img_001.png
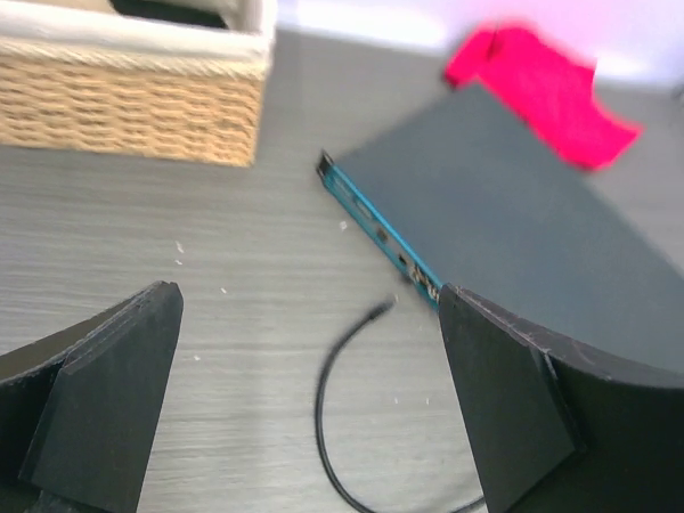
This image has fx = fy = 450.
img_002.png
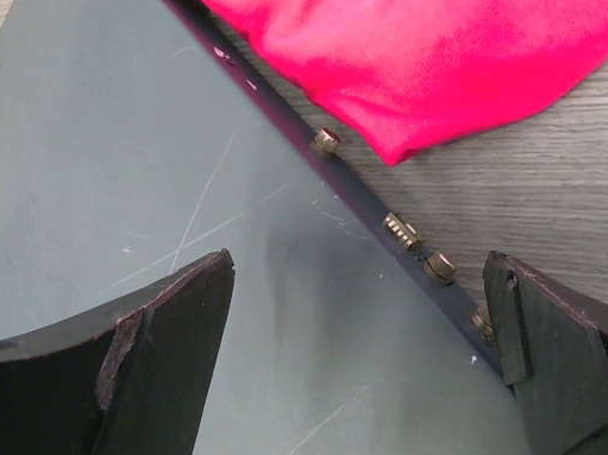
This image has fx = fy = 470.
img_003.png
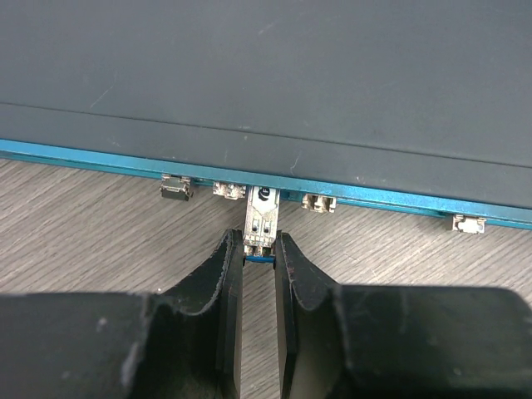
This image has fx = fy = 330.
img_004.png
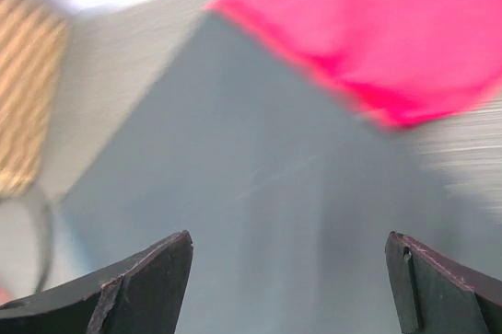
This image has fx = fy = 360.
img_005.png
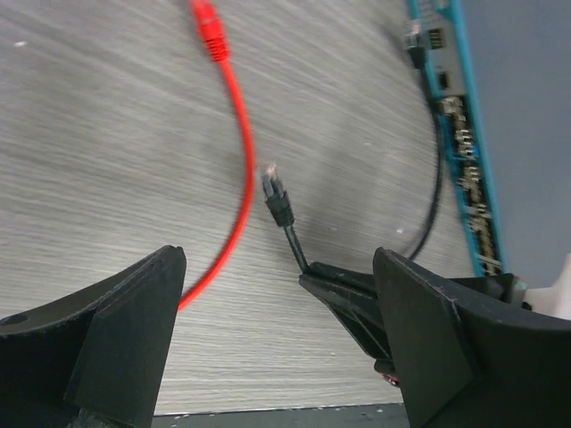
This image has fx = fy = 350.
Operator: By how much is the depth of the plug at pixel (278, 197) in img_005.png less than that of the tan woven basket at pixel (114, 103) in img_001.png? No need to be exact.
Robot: 221 millimetres
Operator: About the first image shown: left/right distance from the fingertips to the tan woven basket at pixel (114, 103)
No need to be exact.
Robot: Left: 192 millimetres
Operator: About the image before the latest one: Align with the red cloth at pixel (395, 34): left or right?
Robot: Right
